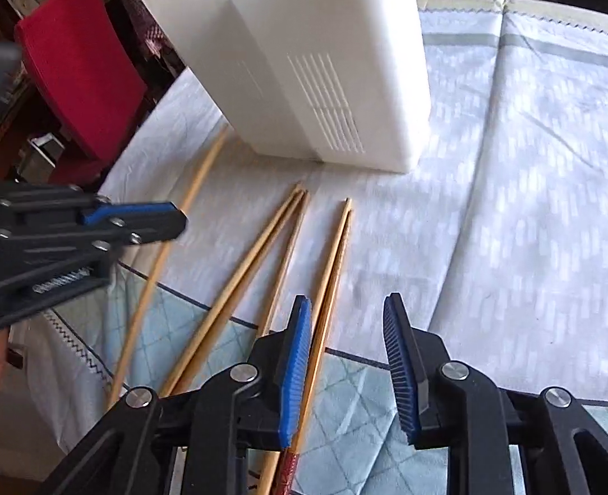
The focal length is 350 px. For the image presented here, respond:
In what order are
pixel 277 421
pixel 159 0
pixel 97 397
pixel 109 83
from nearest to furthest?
1. pixel 277 421
2. pixel 159 0
3. pixel 97 397
4. pixel 109 83

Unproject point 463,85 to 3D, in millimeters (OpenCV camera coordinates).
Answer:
(124, -127, 231)

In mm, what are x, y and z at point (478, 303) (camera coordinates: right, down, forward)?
(91, 30, 163)

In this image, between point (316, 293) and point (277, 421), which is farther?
point (316, 293)

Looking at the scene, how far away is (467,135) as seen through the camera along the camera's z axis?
0.688 feet

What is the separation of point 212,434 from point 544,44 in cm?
36.1

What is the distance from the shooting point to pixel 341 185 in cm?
23.0

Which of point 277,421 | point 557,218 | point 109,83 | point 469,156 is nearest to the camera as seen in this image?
point 277,421

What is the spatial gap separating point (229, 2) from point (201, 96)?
25.3 centimetres

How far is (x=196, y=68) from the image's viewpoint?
0.194 metres

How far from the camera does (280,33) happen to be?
14.1 centimetres

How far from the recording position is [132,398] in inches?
2.81

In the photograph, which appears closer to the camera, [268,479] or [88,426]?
[268,479]

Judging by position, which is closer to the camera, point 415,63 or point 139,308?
point 415,63

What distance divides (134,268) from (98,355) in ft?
0.277

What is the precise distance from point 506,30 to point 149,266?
392mm

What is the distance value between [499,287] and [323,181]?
0.444 ft

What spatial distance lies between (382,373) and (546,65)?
0.276m

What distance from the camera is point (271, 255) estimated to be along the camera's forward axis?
0.743 ft

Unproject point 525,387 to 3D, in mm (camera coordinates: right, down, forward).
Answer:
(106, 72, 135)

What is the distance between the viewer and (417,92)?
0.562 ft

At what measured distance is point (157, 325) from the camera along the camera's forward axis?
0.780 ft

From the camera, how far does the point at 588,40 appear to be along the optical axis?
0.666ft
